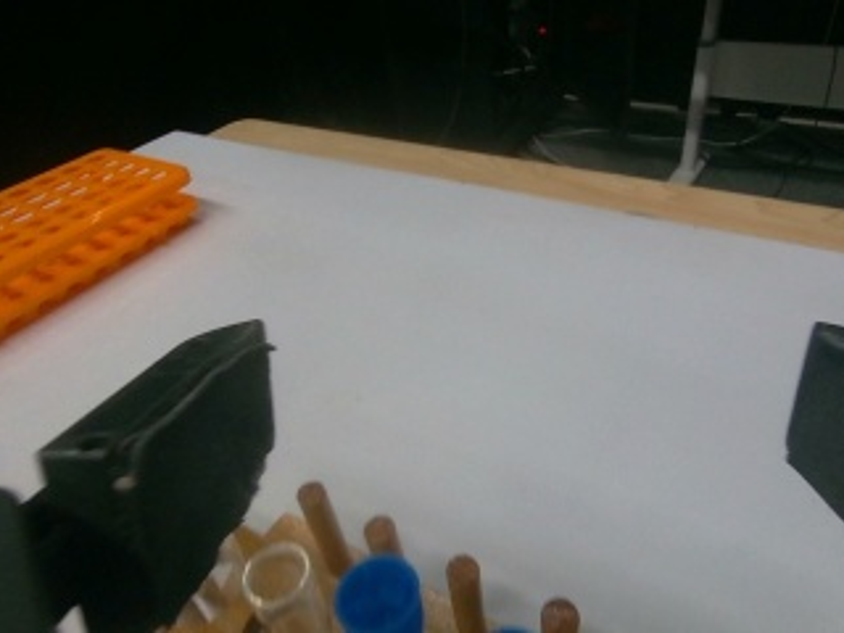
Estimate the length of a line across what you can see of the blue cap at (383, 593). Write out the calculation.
Physical span ≈ 1.6 cm
Opposite edges: (336, 593), (418, 593)
Span in the image = 418 - 336 = 82 px
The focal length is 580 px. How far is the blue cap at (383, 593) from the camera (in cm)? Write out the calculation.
Depth = focal length × physical span / span in the image = 580 × 1.6 / 82 = 11.3 cm
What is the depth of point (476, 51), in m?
1.56
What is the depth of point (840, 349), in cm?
7.7
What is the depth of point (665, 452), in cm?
27.4
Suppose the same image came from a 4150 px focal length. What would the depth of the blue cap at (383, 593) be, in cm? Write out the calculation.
Depth = focal length × physical span / span in the image = 4150 × 1.6 / 82 = 81.0 cm
